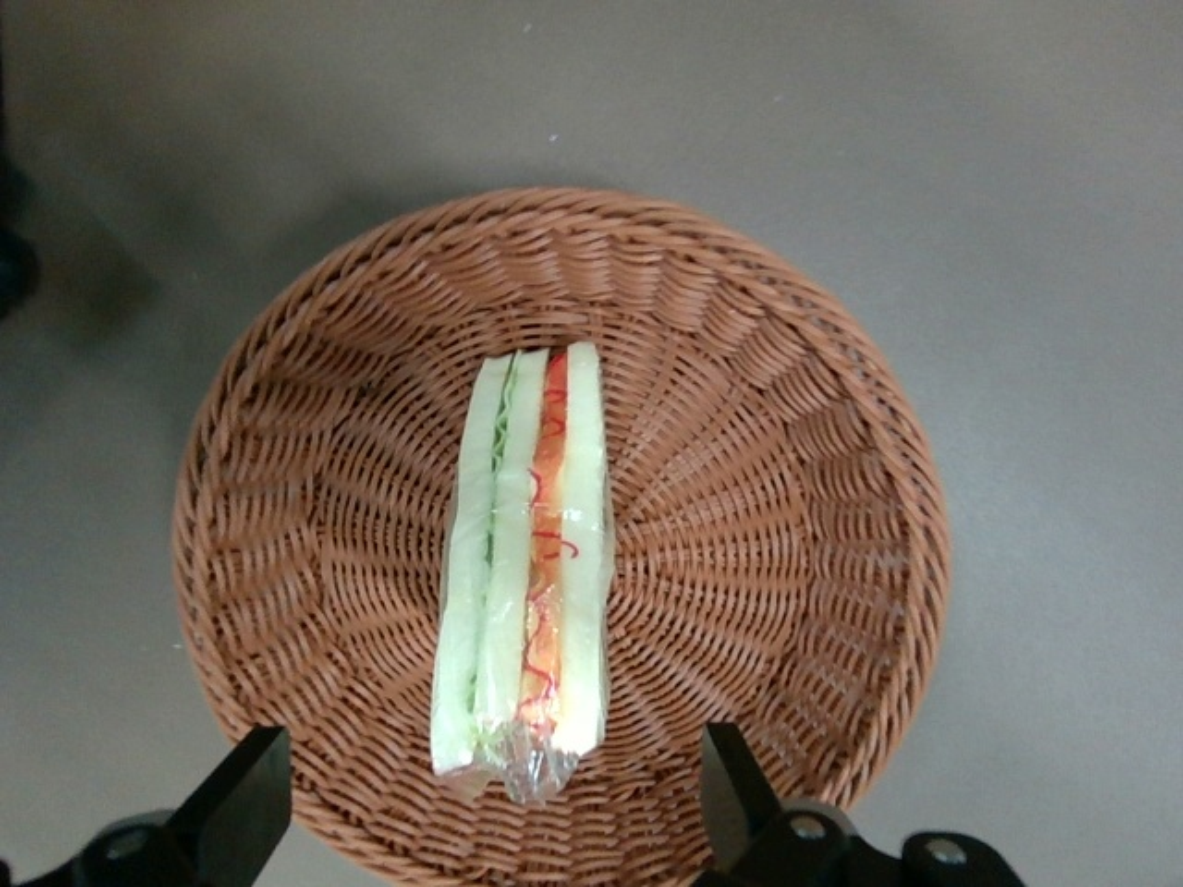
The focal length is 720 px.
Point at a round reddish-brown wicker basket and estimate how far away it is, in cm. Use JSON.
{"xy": [782, 583], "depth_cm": 30.7}
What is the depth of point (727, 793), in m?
0.123
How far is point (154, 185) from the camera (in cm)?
29.9
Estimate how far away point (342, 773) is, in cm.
30.4
